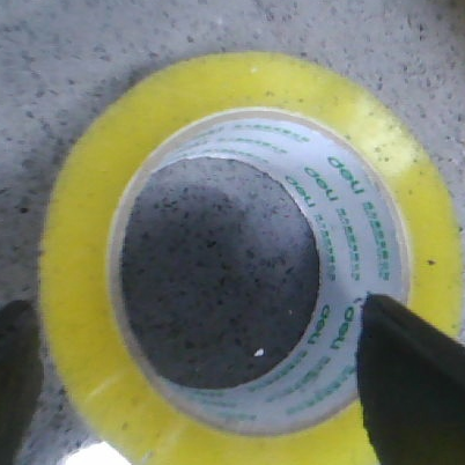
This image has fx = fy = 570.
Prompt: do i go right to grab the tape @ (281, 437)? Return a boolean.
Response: true

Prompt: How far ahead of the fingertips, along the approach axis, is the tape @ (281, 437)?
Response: 1.3 centimetres

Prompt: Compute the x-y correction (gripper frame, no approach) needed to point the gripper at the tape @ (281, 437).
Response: 2.1 centimetres right; 3.0 centimetres down

